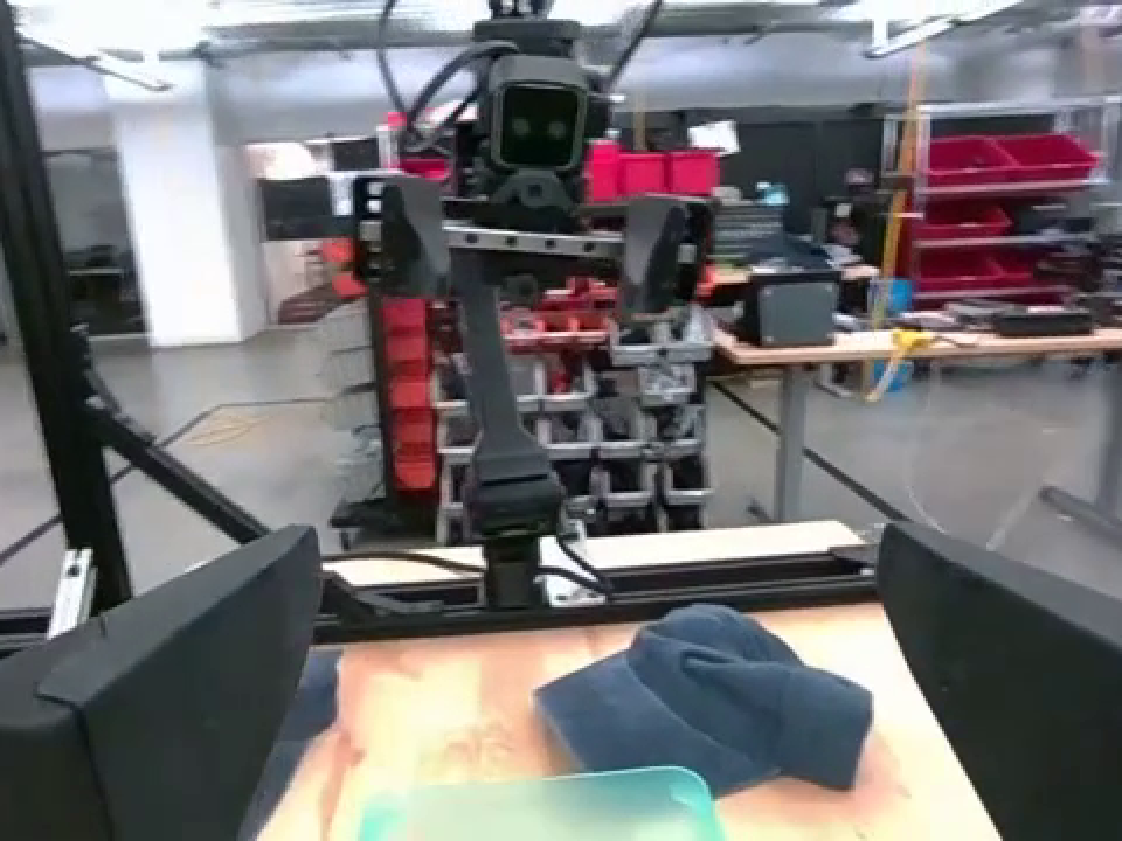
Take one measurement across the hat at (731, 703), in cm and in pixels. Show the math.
Real span: about 19.8 cm
Edges: (576, 673), (867, 730)
Span in the image = sqrt((867 - 576)^2 + (730 - 673)^2) = 297 px
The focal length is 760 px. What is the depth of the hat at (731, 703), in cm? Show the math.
Depth = focal length * real span / span in the image = 760 * 19.8 / 297 = 50.7 cm
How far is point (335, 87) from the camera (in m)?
4.912
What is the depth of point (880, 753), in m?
0.509
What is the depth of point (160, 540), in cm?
294.4
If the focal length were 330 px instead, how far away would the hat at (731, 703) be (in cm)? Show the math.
Depth = focal length * real span / span in the image = 330 * 19.8 / 297 = 22.0 cm
